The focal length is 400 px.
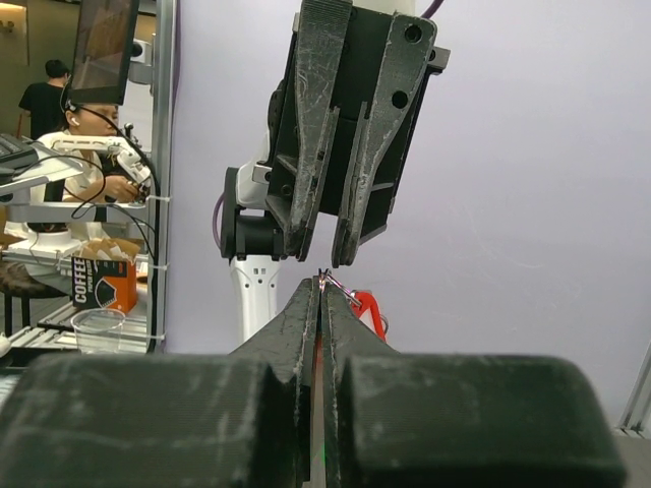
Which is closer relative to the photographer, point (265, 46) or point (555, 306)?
point (265, 46)

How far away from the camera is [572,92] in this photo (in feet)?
2.259

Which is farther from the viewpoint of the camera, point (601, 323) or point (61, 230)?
point (61, 230)

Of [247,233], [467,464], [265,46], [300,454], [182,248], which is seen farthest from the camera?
[182,248]

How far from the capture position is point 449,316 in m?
0.797

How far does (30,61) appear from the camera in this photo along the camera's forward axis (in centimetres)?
414.6

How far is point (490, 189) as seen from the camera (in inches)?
28.86

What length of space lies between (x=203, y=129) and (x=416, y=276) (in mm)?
479

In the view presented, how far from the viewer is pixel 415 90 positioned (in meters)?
0.181

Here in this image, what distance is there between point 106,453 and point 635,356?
1048 mm

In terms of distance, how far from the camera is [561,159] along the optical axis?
2.357 feet

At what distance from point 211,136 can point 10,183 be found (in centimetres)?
32.4

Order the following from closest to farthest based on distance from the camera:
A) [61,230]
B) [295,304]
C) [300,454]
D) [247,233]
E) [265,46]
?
[300,454] < [295,304] < [247,233] < [265,46] < [61,230]

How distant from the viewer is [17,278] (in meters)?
1.338

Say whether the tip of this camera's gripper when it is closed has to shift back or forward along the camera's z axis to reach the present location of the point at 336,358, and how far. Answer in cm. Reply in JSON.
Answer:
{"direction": "back", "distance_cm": 7.2}

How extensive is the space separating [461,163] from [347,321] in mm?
685

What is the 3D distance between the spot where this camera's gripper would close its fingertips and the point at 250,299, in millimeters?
386

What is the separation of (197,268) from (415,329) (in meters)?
0.448

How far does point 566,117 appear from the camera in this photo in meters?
0.700

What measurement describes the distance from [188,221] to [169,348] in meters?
0.273

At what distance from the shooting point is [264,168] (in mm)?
427

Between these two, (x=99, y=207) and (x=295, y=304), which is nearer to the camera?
(x=295, y=304)

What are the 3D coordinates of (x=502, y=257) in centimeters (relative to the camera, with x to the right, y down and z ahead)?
(34.0, 2.7, 76.6)

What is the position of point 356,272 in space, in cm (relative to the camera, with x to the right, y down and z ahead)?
(5.7, 5.7, 77.3)

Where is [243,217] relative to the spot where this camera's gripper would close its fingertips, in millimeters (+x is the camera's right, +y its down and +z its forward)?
(-110, -54, 391)

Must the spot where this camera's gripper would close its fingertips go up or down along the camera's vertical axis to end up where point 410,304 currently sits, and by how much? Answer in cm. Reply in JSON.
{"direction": "down", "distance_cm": 10.3}

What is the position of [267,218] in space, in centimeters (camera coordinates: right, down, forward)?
(-8.3, -3.5, 55.0)
